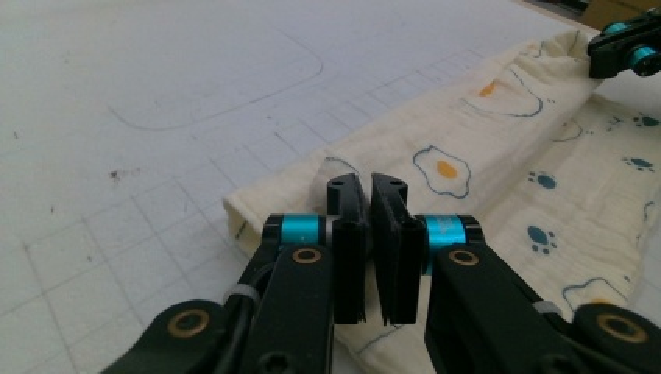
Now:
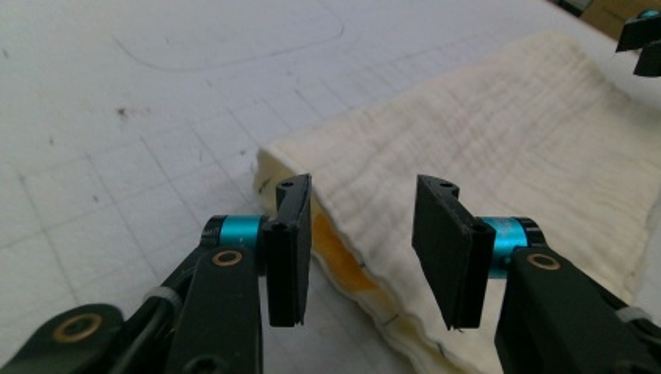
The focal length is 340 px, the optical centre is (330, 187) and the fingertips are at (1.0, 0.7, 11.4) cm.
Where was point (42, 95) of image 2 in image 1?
[45, 169]
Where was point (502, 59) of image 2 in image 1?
[483, 74]
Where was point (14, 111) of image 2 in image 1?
[21, 186]
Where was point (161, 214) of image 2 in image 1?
[148, 266]
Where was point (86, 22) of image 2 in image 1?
[85, 96]
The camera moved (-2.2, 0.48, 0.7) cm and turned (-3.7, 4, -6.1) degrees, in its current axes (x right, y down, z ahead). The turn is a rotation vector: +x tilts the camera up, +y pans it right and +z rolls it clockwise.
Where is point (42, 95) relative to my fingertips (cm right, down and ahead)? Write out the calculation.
In image 1: (45, 169)
Lens distortion: small
Corrected for the turn = (45, 169) rotated by (3.7, -4, 6.1) degrees = (4, 111)
Shift in x = 4 - 42 = -38 px
Pixels from centre = 4 - 330 = -326 px
Depth = (focal length · move right - pixels from centre · move ahead) / shift = (340 · (-2.2) - (-326) · 0.7) / (-38) = (-748 - (-228.2)) / (-38) = -519.8 / (-38) = 13.7 cm
Right of the camera ≈ -11.8 cm
Down from the camera ≈ -3.7 cm
Offset = (right, down, depth) - fingertips = (-11.8, -3.7, 13.7) - (1.0, 0.7, 11.4) = (-12.8, -4.4, 2.3) cm
Between the fingers? no
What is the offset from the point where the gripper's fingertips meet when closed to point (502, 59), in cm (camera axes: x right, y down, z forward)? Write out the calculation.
In image 1: (483, 74)
Lens distortion: small
Corrected for the turn = (483, 74) rotated by (3.7, -4, 6.1) degrees = (470, 69)
Shift in x = 470 - 502 = -32 px
Pixels from centre = 470 - 330 = 140 px
Depth = (focal length · move right - pixels from centre · move ahead) / shift = (340 · (-2.2) - 140 · 0.7) / (-32) = (-748 - 98) / (-32) = -846 / (-32) = 26.4 cm
Right of the camera ≈ 13.5 cm
Down from the camera ≈ -10.0 cm
Offset = (right, down, depth) - fingertips = (13.5, -10.0, 26.4) - (1.0, 0.7, 11.4) = (12.5, -10.7, 15.0) cm
Between the fingers? no
